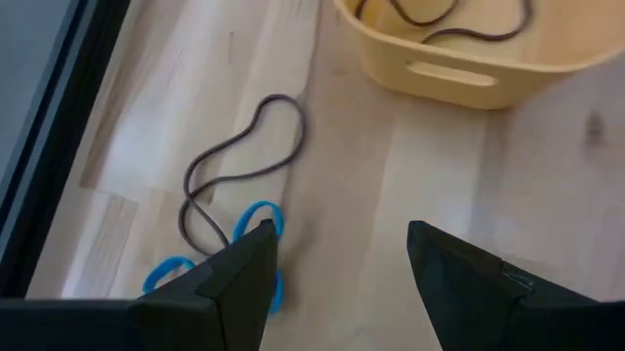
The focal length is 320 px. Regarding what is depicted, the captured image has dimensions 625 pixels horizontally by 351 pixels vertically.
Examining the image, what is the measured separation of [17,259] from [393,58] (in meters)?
0.224

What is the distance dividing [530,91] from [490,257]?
81 millimetres

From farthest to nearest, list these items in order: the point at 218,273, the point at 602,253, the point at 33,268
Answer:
the point at 33,268
the point at 602,253
the point at 218,273

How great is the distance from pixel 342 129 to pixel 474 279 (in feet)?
0.369

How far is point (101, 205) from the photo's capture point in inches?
7.24

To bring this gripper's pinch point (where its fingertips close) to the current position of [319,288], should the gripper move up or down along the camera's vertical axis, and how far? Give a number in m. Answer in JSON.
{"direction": "down", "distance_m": 0.035}

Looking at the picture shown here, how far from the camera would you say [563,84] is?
0.155m

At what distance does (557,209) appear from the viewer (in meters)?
0.145

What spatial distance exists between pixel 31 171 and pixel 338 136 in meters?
0.172

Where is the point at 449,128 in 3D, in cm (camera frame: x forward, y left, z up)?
(16.0, -6.8, 2.6)

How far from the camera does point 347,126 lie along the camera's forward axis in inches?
6.64

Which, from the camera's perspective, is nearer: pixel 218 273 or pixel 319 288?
pixel 218 273

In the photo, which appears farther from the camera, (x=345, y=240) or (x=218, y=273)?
(x=345, y=240)

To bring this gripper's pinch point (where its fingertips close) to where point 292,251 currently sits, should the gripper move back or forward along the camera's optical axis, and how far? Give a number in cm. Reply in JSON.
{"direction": "forward", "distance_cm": 5.2}

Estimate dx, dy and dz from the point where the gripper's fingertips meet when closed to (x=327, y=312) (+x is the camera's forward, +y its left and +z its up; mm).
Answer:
(44, 4, -46)

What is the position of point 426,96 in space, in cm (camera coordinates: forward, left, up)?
(15.5, -5.4, 4.1)

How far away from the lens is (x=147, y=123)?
189mm

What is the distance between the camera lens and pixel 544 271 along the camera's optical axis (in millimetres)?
142

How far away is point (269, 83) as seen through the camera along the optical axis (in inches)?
7.10

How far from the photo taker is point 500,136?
155 millimetres

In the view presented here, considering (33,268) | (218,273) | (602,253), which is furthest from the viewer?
(33,268)

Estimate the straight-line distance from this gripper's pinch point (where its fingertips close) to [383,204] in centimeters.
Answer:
5.5

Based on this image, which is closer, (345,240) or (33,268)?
(345,240)

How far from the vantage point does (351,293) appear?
15.4 cm

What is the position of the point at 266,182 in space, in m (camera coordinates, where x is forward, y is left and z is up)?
(0.170, 0.026, -0.002)
